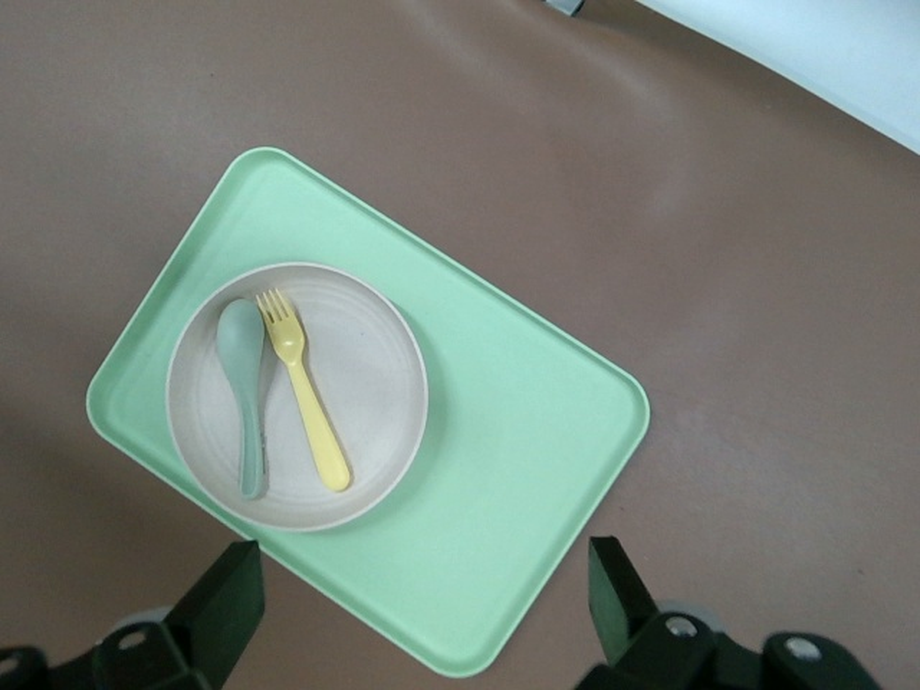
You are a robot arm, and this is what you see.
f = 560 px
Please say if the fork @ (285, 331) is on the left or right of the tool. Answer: left
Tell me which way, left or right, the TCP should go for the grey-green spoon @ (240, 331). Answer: left
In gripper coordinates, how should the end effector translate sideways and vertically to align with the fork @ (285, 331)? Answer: 12.2 cm left and 4.2 cm up
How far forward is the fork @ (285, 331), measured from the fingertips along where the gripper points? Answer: 26.7 cm
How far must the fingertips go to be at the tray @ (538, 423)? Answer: 26.9 cm
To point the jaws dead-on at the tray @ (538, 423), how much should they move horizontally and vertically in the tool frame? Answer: 7.0 cm right and 2.8 cm down
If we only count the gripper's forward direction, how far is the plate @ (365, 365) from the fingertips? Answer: 26.9 cm
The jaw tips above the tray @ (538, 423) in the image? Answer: no
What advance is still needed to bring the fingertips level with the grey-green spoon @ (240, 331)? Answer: 25.4 cm
